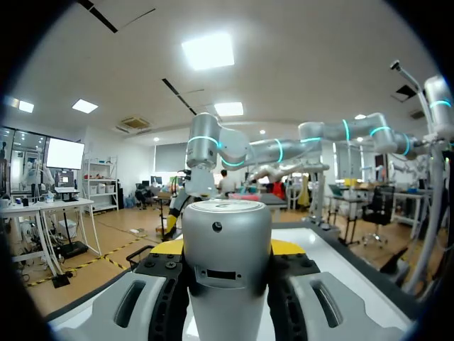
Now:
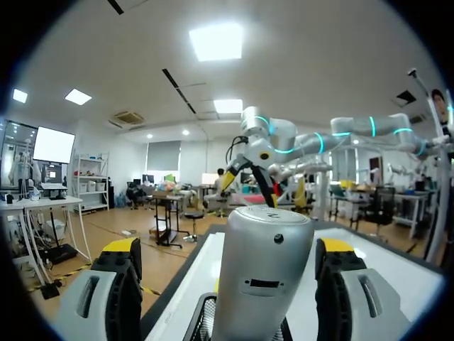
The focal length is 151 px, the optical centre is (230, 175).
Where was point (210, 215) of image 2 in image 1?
hidden
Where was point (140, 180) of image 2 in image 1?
[148, 181]
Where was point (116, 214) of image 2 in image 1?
[125, 214]
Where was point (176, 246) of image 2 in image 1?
hidden
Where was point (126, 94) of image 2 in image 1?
[131, 102]
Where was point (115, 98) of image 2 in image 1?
[120, 106]
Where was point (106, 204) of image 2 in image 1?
[116, 205]
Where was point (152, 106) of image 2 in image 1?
[156, 112]
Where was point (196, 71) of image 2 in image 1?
[194, 79]
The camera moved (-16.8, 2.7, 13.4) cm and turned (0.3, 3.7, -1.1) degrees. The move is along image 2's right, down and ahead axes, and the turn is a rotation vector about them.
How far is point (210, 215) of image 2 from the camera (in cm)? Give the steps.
Match in image 1: hidden, so can't triangulate
Estimated depth ≈ 399.4 cm
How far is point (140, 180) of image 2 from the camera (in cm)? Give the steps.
Match in image 1: (148, 181)
Lens distortion: too large to triangulate
Estimated depth ≈ 490.4 cm
